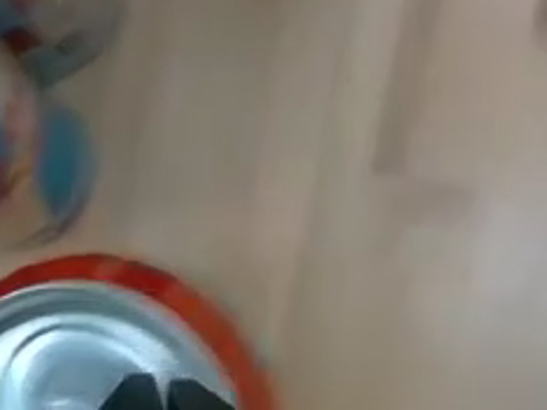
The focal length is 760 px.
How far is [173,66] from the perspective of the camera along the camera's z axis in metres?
0.245

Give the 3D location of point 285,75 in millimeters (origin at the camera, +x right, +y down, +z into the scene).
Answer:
(2, -40, 245)

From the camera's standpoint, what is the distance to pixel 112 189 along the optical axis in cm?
23.9

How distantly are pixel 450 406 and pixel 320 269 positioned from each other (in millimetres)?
64

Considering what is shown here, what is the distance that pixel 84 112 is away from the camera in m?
0.243

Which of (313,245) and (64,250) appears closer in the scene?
(64,250)

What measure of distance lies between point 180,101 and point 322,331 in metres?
0.097

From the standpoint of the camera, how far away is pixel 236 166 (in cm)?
24.1

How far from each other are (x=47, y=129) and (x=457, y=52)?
161 millimetres

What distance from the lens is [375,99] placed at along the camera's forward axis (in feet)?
0.950

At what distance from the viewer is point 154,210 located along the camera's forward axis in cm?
23.9

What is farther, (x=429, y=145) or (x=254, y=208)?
(x=429, y=145)

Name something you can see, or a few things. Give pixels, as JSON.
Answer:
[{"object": "red can", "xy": [5, 399]}]

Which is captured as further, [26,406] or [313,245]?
[313,245]

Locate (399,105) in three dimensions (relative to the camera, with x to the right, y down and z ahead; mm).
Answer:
(42, -34, 289)

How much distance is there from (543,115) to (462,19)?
0.142 ft

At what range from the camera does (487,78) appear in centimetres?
29.1

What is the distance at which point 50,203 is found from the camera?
20.5 cm
